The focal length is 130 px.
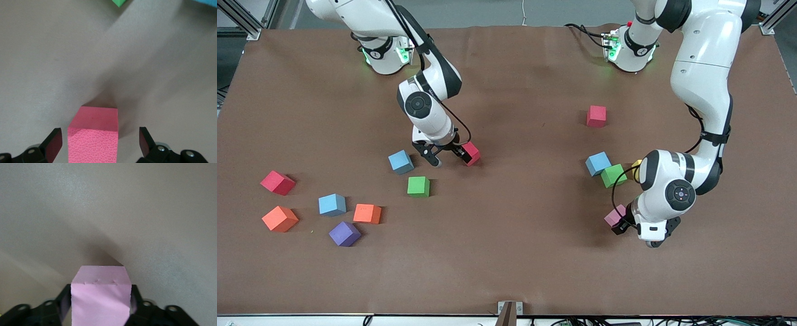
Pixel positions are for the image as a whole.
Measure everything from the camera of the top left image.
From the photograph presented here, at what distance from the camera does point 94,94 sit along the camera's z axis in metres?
0.203

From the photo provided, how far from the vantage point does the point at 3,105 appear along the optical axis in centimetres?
21.6

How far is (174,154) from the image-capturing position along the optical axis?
0.103 m

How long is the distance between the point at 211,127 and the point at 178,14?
0.584ft

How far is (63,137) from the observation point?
22.3 cm

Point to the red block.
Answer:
[93, 134]

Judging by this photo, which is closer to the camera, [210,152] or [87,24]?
[87,24]

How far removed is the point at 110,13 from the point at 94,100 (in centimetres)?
12.8

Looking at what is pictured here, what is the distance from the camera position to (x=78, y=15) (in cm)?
18.0

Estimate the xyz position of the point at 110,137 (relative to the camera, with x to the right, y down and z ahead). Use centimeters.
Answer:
(0.2, 6.1, 14.2)

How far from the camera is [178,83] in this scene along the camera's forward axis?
0.630 feet

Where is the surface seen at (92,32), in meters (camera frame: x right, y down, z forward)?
(-0.023, -0.070, 0.183)

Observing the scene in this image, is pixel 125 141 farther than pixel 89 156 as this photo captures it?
Yes

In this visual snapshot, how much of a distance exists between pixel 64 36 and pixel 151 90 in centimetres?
15.0

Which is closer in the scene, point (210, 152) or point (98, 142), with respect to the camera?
point (98, 142)

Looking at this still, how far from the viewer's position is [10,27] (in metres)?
0.188

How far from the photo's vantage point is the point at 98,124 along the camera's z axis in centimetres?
15.5

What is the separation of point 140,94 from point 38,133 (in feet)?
0.608
